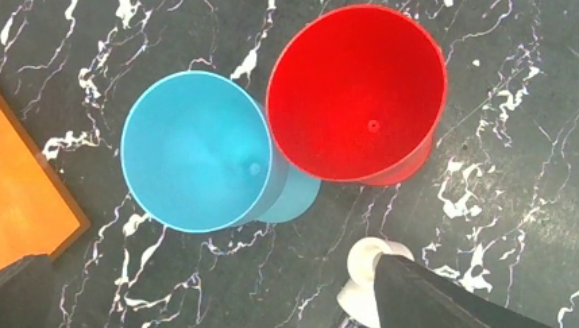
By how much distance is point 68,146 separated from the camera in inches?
19.75

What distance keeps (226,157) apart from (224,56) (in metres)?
0.117

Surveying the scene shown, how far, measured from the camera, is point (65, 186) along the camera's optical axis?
49.3 centimetres

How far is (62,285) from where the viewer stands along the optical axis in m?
0.491

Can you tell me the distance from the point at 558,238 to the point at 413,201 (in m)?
0.095

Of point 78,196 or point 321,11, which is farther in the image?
point 78,196

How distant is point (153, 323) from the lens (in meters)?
0.469

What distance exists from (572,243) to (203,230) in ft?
0.846

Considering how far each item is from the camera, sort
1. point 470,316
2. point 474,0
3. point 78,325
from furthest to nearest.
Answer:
point 78,325, point 474,0, point 470,316

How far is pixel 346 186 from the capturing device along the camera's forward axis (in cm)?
44.4

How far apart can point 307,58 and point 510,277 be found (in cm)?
22.0

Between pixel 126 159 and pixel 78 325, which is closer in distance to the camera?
pixel 126 159

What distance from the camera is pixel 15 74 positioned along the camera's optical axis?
52.1 cm

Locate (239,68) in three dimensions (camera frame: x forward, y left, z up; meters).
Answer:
(0.471, 0.041, 0.076)

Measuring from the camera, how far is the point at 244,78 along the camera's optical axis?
46.9 cm

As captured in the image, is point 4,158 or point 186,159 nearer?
point 186,159

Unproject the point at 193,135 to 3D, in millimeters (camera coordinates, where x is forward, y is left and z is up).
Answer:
(361, 60, 17)

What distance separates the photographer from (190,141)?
0.362m

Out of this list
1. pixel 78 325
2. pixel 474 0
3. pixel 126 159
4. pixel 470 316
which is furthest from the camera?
pixel 78 325

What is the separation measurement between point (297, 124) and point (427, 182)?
15.2 centimetres

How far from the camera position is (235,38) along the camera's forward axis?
0.474 m

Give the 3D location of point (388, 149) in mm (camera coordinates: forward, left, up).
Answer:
(388, -62, 9)

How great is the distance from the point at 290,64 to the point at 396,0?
0.182 metres
